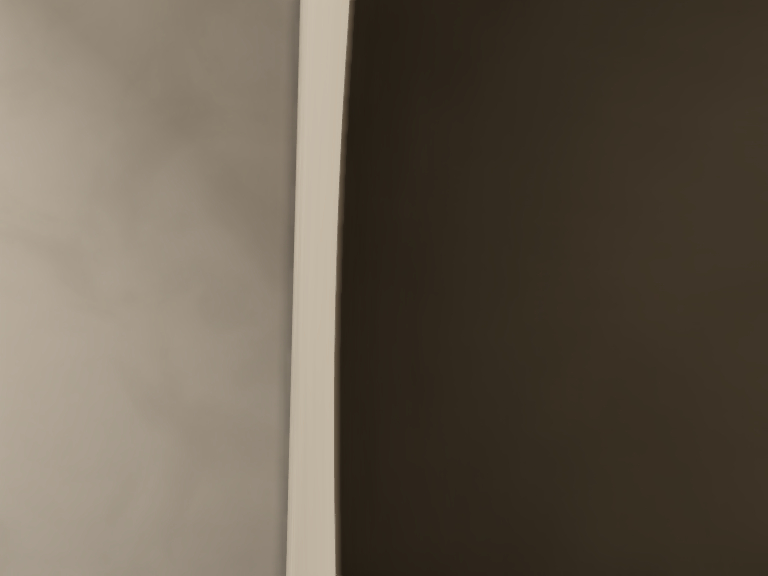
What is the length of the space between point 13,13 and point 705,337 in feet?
5.763

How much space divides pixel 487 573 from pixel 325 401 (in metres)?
0.271

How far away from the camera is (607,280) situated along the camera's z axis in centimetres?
15.9

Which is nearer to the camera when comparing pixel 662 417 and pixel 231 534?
pixel 662 417

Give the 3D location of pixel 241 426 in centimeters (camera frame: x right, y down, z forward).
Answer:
(-40.7, 39.6, 138.3)

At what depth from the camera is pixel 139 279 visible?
1.340 meters

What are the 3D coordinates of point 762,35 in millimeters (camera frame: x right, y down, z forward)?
(84, -56, 108)

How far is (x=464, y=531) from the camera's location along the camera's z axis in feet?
0.924

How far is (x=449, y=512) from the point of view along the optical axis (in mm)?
309

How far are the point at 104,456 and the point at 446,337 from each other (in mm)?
1343

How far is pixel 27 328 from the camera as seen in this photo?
1286 mm

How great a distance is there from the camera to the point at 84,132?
132.2 centimetres

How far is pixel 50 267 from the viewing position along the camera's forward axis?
1300mm

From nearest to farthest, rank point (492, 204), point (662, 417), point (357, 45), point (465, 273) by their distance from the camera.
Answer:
point (662, 417) → point (492, 204) → point (465, 273) → point (357, 45)

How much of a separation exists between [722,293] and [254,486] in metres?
1.462

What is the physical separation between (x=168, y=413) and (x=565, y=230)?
139.2 cm

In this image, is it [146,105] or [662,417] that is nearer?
[662,417]

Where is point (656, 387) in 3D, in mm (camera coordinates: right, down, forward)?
(77, 28, 137)

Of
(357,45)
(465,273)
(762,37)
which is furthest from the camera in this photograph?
(357,45)

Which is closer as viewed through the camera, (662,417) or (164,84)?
(662,417)

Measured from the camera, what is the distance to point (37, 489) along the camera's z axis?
4.209 feet

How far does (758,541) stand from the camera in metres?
0.106

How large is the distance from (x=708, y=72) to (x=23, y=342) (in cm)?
157.0
